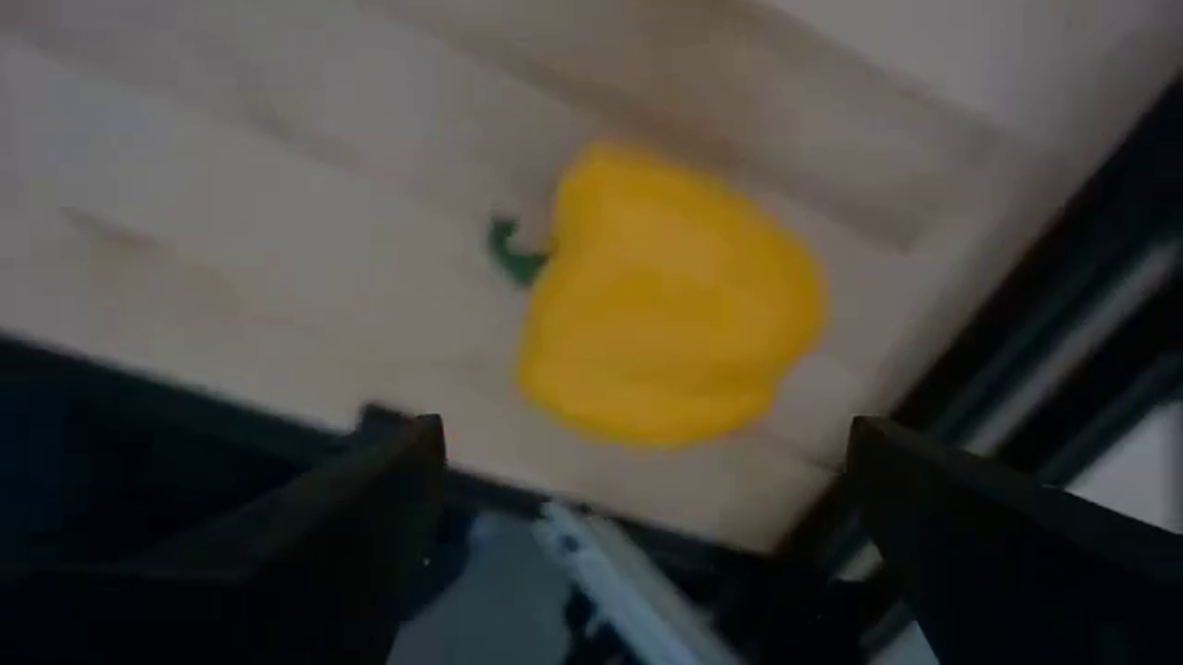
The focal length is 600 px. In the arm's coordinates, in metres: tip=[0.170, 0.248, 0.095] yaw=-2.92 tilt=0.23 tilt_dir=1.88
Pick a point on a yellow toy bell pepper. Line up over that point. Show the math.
Yellow toy bell pepper: at (666, 300)
Spot straight below the gripper: (636, 295)
Gap right in the image ≈ 0.008 m
Gap up in the image ≈ -0.002 m
Image right, in the arm's axes = (cos(yaw), sin(yaw)) = (cos(-2.92), sin(-2.92)) = (-0.976, -0.220)
Image up, in the arm's axes = (-sin(yaw), cos(yaw)) = (0.220, -0.976)
Move = gap right × image right + gap up × image up = 0.008 × (-0.976, -0.220) + (-0.002) × (0.220, -0.976) = (-0.008, 0.000) m
Target = tip + move = (0.170, 0.248) + (-0.008, 0.000) = (0.162, 0.248) m
Distance to move = √((-0.008)² + 0.000²) = 0.008 m
Lined up before the move (within 0.02 m)? 0.008 < 0.02, so yes
